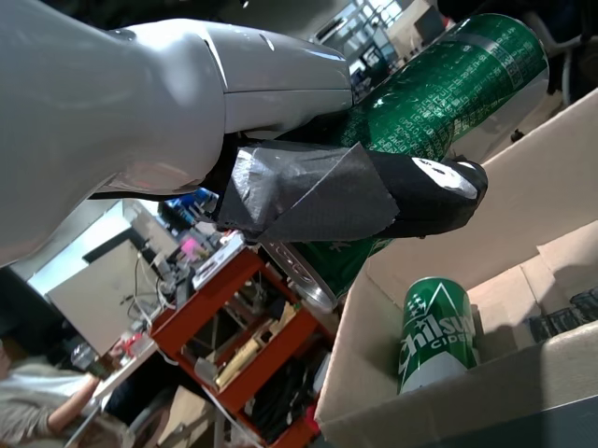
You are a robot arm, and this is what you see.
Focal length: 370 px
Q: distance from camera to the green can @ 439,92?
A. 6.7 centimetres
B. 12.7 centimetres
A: B. 12.7 centimetres
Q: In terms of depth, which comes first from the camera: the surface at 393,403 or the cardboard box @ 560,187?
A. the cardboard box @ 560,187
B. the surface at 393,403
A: B. the surface at 393,403
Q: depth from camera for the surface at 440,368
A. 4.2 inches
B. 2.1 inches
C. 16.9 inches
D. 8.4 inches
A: D. 8.4 inches
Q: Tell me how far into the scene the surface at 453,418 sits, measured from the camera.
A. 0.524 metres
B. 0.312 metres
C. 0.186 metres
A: C. 0.186 metres
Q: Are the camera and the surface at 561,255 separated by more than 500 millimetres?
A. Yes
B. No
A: B. No
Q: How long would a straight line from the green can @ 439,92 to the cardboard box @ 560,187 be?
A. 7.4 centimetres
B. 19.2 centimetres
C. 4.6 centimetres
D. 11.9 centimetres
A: B. 19.2 centimetres
